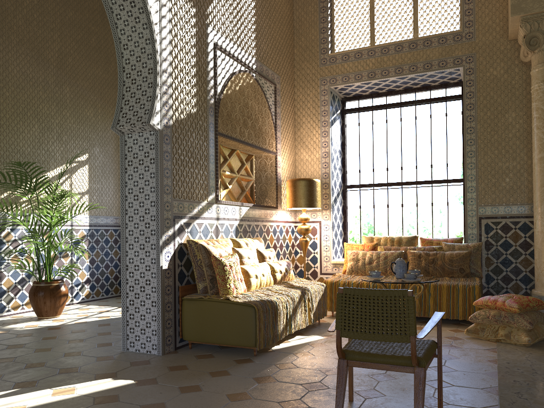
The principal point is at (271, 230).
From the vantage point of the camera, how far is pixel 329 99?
10.7 m

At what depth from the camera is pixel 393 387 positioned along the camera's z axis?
502 cm

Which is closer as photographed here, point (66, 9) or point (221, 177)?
point (221, 177)

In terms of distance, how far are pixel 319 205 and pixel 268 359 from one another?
444 cm

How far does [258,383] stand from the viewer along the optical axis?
5.23 m

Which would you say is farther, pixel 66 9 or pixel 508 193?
pixel 66 9

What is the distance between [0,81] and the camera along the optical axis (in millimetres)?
9804

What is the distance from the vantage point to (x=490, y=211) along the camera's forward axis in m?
9.25

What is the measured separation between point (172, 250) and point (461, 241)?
585 centimetres

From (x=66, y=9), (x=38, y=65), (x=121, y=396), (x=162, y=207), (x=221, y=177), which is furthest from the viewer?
(x=66, y=9)

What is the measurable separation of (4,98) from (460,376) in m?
10.0

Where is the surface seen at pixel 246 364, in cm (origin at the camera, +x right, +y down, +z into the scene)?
(-33, 171, 598)

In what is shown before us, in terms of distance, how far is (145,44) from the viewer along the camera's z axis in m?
6.50

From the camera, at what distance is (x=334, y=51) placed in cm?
1087

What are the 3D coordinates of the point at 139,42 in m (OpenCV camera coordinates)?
(-1.83, -2.60, 6.53)

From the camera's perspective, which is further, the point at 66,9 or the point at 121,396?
the point at 66,9

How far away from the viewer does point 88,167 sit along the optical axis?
1192 centimetres

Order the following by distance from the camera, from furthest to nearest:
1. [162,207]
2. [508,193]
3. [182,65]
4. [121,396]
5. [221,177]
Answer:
[508,193] → [221,177] → [182,65] → [162,207] → [121,396]

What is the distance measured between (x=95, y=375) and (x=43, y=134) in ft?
23.5

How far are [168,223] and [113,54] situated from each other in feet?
26.8

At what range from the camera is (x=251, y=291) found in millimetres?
7194

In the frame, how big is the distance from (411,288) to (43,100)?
29.9 feet

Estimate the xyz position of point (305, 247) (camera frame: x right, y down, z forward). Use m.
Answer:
(0.71, 0.37, 10.02)
